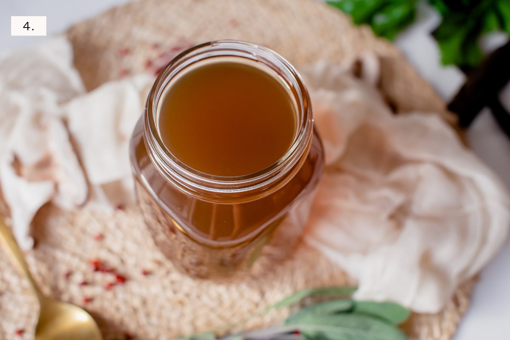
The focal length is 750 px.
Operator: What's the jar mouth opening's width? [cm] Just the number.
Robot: 7.5
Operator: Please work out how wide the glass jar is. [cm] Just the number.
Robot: 8.7
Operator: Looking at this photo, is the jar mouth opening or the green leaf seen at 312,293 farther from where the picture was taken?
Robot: green leaf
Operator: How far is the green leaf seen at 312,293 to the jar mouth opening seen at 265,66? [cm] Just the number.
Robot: 16.8
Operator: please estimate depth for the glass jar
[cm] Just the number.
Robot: 33.4
